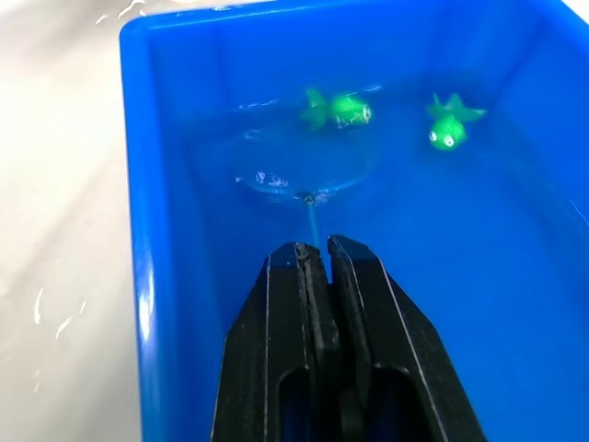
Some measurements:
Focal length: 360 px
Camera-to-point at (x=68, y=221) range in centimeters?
Approx. 18.3 cm

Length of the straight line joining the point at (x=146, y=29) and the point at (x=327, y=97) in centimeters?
Approx. 9.3 cm

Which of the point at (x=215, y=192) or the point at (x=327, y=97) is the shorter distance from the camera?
The point at (x=215, y=192)

